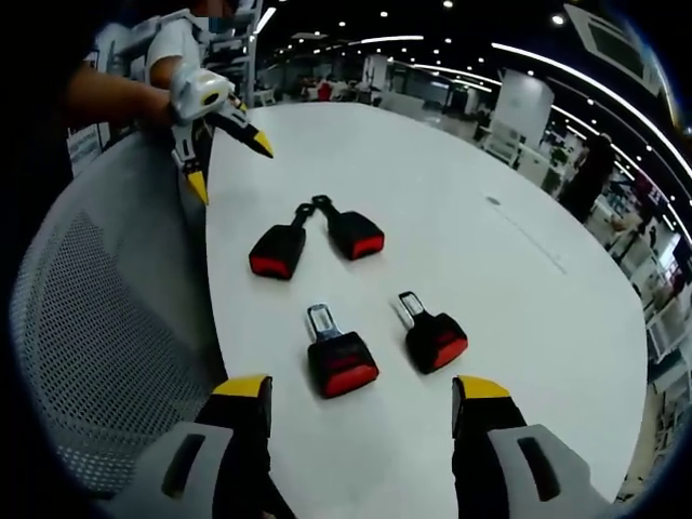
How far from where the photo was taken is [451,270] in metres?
0.298

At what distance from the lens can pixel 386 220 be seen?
36.2 centimetres

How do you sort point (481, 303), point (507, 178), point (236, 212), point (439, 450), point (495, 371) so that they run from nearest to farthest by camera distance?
point (439, 450) < point (495, 371) < point (481, 303) < point (236, 212) < point (507, 178)

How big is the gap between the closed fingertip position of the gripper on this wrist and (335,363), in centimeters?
5.4

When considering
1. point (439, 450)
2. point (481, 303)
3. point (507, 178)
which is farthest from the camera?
point (507, 178)

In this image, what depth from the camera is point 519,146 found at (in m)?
1.873

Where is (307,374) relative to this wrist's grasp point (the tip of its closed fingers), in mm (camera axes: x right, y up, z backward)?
(-45, -34, -62)

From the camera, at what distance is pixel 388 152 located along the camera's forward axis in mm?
615

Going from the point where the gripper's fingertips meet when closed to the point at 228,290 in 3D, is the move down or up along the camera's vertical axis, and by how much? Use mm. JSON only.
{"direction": "up", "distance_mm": 36}

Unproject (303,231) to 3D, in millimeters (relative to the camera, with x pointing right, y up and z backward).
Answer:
(-63, 45, -283)

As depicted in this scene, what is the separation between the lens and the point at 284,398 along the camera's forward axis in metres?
0.169

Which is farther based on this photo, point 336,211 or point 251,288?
point 336,211

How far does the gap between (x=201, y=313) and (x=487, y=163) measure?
3.338ft

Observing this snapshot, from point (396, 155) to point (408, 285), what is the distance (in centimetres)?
49.0

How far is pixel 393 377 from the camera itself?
0.633ft

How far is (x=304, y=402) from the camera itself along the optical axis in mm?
169

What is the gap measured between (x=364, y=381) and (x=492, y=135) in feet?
10.413

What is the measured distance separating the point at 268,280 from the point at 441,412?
23.1 cm

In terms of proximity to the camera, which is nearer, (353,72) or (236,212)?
(236,212)

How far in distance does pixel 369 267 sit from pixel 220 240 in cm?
21.5

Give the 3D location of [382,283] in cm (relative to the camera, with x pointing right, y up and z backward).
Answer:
(3.5, -1.9, -26.9)

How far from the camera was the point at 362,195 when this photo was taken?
41.1 cm

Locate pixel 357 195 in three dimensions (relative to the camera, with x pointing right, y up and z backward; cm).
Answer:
(0.8, 13.4, -40.9)

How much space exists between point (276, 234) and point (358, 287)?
119mm

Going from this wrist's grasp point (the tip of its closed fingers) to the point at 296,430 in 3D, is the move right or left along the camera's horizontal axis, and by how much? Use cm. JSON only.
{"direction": "left", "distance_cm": 5.0}

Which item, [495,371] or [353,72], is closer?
[495,371]

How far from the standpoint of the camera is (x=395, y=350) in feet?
0.698
